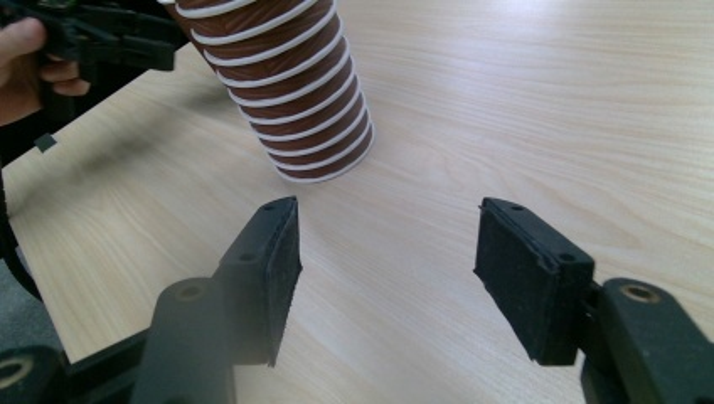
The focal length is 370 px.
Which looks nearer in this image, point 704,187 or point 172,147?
point 704,187

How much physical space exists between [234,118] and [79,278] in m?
0.193

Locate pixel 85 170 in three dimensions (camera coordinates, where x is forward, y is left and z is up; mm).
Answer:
(393, 293, 33)

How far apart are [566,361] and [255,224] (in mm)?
75

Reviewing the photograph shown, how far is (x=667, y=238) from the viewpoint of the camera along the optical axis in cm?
18.0

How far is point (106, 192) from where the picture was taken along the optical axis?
351 mm

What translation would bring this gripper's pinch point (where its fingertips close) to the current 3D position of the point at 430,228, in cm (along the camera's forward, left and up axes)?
(11.0, -3.6, -1.0)

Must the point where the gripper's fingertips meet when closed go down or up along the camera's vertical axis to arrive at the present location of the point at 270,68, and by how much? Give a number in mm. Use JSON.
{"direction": "up", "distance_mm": 82}

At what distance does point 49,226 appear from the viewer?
34.2 centimetres

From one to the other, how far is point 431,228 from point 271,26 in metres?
0.144

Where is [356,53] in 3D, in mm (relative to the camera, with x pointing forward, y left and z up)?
(390, 0, 159)

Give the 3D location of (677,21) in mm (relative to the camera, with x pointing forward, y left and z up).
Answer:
(280, -247, 139)

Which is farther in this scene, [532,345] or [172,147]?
[172,147]

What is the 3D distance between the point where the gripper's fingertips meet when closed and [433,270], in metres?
0.103

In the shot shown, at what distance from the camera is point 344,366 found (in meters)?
0.184

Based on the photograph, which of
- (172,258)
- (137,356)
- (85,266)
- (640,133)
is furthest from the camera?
(85,266)

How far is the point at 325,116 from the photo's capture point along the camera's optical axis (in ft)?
0.784

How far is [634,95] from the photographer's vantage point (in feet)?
0.802

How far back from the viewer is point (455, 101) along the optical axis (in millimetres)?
292

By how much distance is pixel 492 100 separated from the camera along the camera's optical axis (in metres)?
0.281

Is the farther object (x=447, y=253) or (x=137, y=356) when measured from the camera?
(x=447, y=253)

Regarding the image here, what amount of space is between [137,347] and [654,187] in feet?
0.802

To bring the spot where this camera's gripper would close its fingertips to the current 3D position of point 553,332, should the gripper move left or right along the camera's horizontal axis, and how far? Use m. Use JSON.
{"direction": "right", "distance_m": 0.031}

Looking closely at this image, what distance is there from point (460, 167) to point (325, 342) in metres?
0.141

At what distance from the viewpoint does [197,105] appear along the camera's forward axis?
415 mm

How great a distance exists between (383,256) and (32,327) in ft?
4.874

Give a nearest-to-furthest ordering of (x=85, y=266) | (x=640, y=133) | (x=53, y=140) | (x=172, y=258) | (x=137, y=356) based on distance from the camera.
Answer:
(x=137, y=356) < (x=640, y=133) < (x=172, y=258) < (x=85, y=266) < (x=53, y=140)
